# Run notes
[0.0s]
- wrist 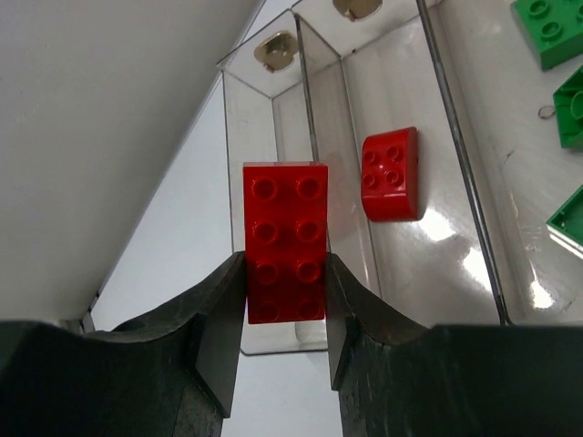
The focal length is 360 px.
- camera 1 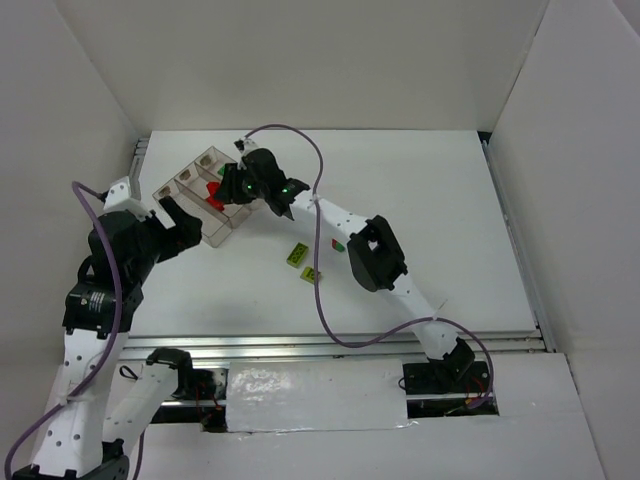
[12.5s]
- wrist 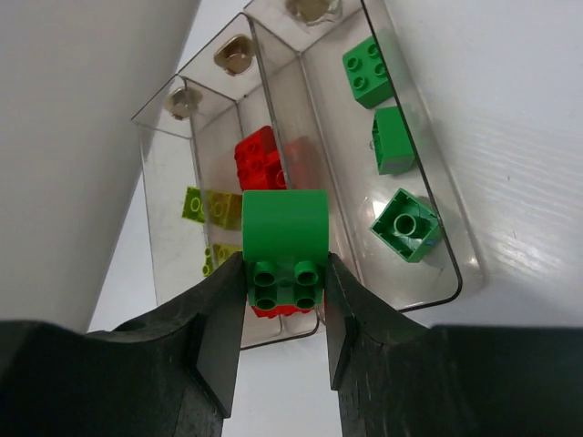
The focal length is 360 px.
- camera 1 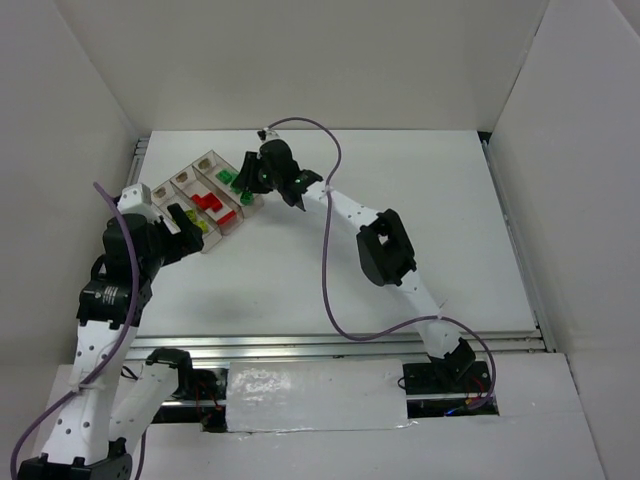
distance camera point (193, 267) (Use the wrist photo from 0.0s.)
Around 14.3 in.

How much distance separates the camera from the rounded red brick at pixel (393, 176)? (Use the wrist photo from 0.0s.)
Roughly 8.8 in.

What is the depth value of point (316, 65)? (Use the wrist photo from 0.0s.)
Somewhere near 10.1 in.

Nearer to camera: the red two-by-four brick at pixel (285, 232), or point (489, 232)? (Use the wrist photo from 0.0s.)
The red two-by-four brick at pixel (285, 232).

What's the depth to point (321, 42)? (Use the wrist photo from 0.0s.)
Around 10.6 in.

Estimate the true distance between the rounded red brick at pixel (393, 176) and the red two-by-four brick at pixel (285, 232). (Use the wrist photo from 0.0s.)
Around 4.5 in, point to point.

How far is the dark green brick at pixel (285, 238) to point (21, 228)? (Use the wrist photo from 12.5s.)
About 17.8 in apart.

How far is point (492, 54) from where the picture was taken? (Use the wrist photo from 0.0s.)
The camera is 8.6 in from point (492, 54).

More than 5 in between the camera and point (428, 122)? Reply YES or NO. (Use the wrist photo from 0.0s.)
YES.

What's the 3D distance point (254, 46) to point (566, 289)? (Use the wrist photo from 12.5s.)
Close to 9.8 in.

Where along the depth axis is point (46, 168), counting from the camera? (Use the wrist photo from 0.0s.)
Maybe 15.8 in.

